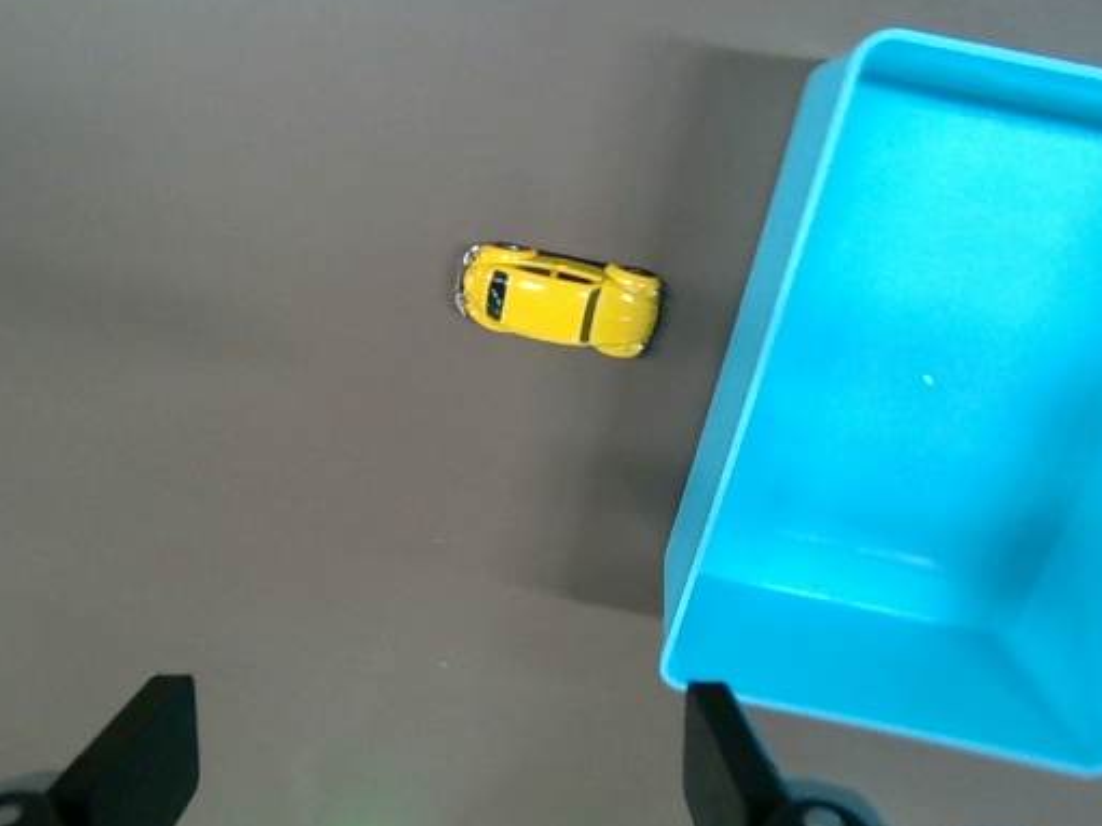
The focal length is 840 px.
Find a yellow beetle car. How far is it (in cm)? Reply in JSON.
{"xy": [514, 290], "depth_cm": 43.3}
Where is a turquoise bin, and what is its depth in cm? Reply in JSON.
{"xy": [932, 533], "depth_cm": 49.5}
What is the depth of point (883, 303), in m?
0.449
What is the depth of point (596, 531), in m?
0.515
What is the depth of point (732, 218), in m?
0.441
